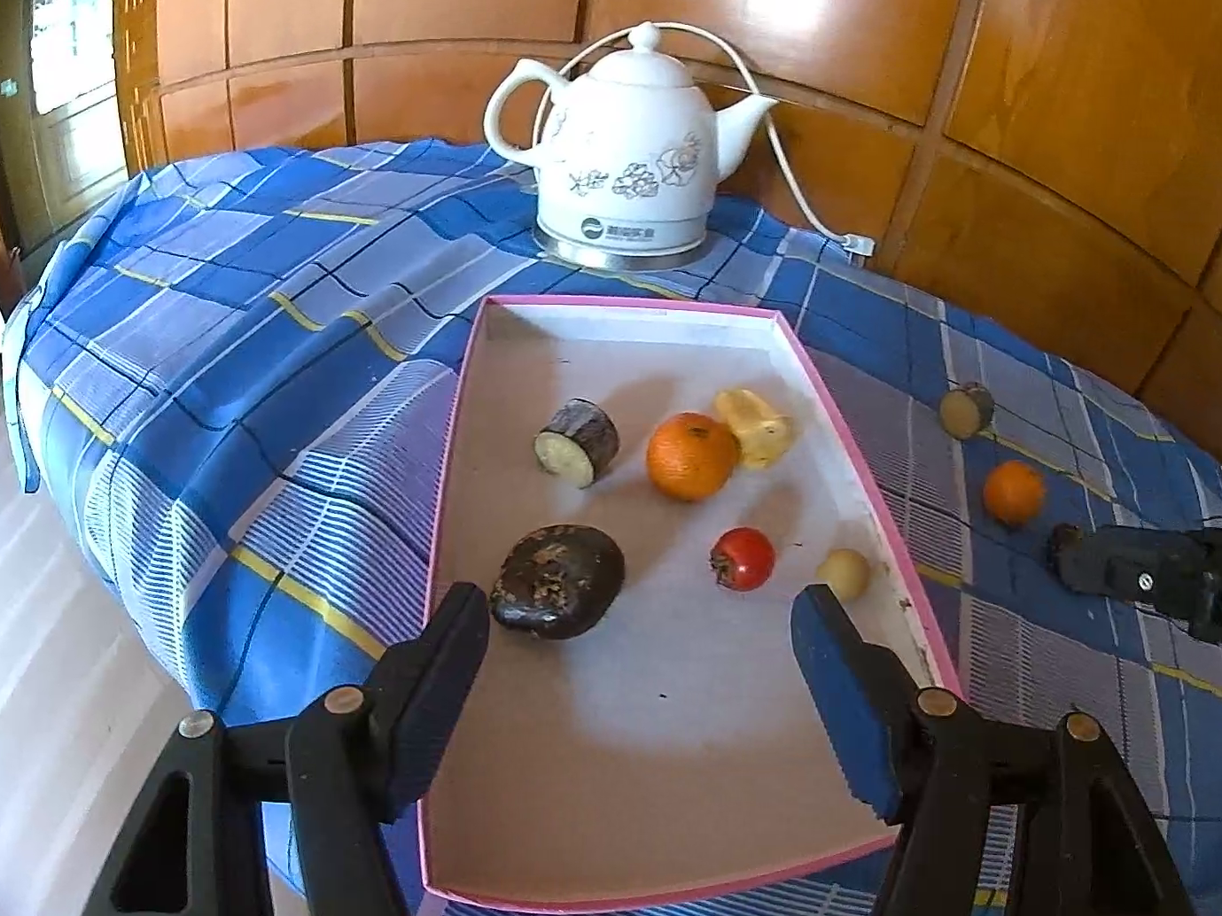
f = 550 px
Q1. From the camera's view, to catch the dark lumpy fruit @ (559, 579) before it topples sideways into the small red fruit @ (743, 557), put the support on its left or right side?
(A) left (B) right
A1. (B) right

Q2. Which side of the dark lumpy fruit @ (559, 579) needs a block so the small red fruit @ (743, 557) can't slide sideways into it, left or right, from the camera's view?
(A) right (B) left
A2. (A) right

